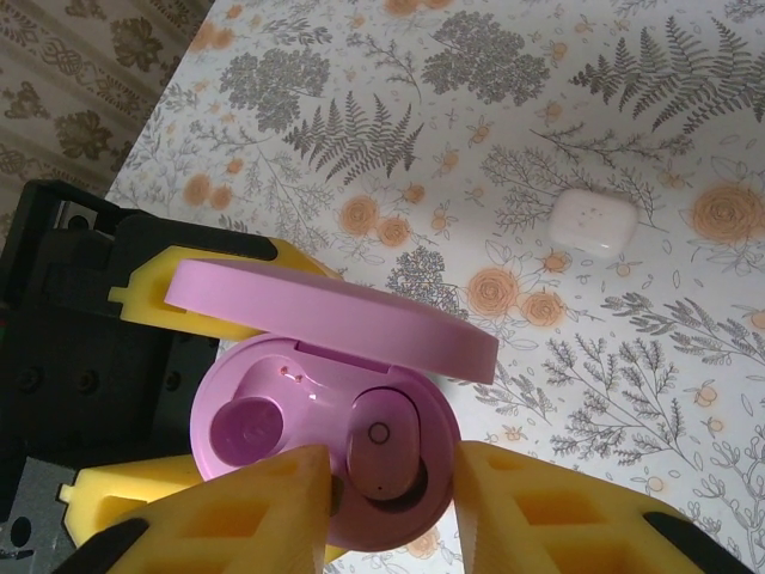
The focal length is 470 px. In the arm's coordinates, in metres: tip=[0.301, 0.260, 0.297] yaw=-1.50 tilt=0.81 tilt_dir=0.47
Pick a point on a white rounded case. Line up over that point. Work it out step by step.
White rounded case: at (594, 221)
Spot straight below the gripper: (391, 464)
Gap right in the image ~ 0.062 m
Gap up in the image ~ 0.149 m
Image right, in the arm's axes = (cos(yaw), sin(yaw)) = (cos(-1.50), sin(-1.50)) = (0.071, -0.997)
Image up, in the arm's axes = (-sin(yaw), cos(yaw)) = (0.997, 0.071)
Move = gap right * image right + gap up * image up = 0.062 * (0.071, -0.997) + 0.149 * (0.997, 0.071) = (0.153, -0.051) m
Goal = tip + move = (0.301, 0.260) + (0.153, -0.051) = (0.454, 0.209) m
Distance to move = sqrt(0.153**2 + (-0.051)**2) = 0.161 m
Lined up before moving (within 0.02 m)? 0.161 >= 0.02, so no
